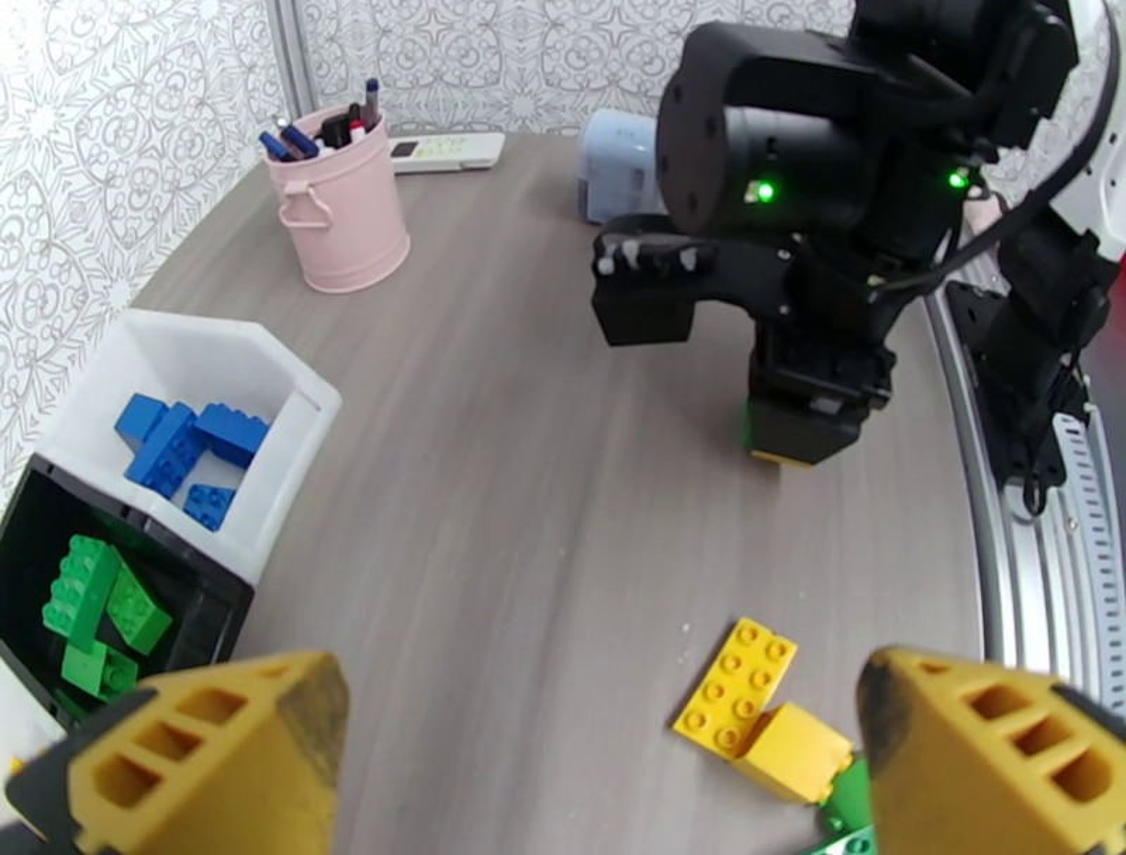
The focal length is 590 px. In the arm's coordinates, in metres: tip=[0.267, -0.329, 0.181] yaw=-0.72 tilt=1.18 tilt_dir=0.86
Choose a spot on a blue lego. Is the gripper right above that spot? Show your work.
Blue lego: pixel (232, 435)
Where the gripper would land: (596, 769)
Gap right in the image ≈ -0.205 m
Gap up in the image ≈ 0.152 m
Image right, in the arm's axes = (cos(yaw), sin(yaw)) = (cos(-0.72), sin(-0.72)) = (0.752, -0.659)
Image up, in the arm's axes = (-sin(yaw), cos(yaw)) = (0.659, 0.752)
Move = gap right × image right + gap up × image up = -0.205 × (0.752, -0.659) + 0.152 × (0.659, 0.752) = (-0.054, 0.249) m
Target = tip + move = (0.267, -0.329) + (-0.054, 0.249) = (0.213, -0.080) m
Length of the move = √((-0.054)² + 0.249²) = 0.255 m
Lined up (within 0.02 m)? 0.255 ≥ 0.02, so no
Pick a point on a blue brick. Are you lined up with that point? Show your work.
Blue brick: pixel (169, 452)
Where the gripper would land: (596, 769)
Gap right in the image ≈ -0.258 m
Gap up in the image ≈ 0.142 m
Image right, in the arm's axes = (cos(yaw), sin(yaw)) = (cos(-0.72), sin(-0.72)) = (0.752, -0.659)
Image up, in the arm's axes = (-sin(yaw), cos(yaw)) = (0.659, 0.752)
Move = gap right × image right + gap up × image up = -0.258 × (0.752, -0.659) + 0.142 × (0.659, 0.752) = (-0.100, 0.277) m
Target = tip + move = (0.267, -0.329) + (-0.100, 0.277) = (0.167, -0.052) m
Length of the move = √((-0.100)² + 0.277²) = 0.294 m
Lined up (within 0.02 m)? 0.294 ≥ 0.02, so no
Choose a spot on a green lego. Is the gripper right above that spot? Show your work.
Green lego: pixel (138, 619)
Where the gripper would land: (596, 769)
Gap right in the image ≈ -0.250 m
Gap up in the image ≈ 0.038 m
Image right, in the arm's axes = (cos(yaw), sin(yaw)) = (cos(-0.72), sin(-0.72)) = (0.752, -0.659)
Image up, in the arm's axes = (-sin(yaw), cos(yaw)) = (0.659, 0.752)
Move = gap right × image right + gap up × image up = -0.250 × (0.752, -0.659) + 0.038 × (0.659, 0.752) = (-0.163, 0.193) m
Target = tip + move = (0.267, -0.329) + (-0.163, 0.193) = (0.104, -0.136) m
Length of the move = √((-0.163)² + 0.193²) = 0.253 m
Lined up (within 0.02 m)? 0.253 ≥ 0.02, so no
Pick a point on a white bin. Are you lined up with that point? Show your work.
White bin: pixel (169, 357)
Where the gripper would land: (596, 769)
Gap right in the image ≈ -0.277 m
Gap up in the image ≈ 0.202 m
Image right, in the arm's axes = (cos(yaw), sin(yaw)) = (cos(-0.72), sin(-0.72)) = (0.752, -0.659)
Image up, in the arm's axes = (-sin(yaw), cos(yaw)) = (0.659, 0.752)
Move = gap right × image right + gap up × image up = -0.277 × (0.752, -0.659) + 0.202 × (0.659, 0.752) = (-0.075, 0.334) m
Target = tip + move = (0.267, -0.329) + (-0.075, 0.334) = (0.192, 0.005) m
Length of the move = √((-0.075)² + 0.334²) = 0.342 m
Lined up (within 0.02 m)? 0.342 ≥ 0.02, so no
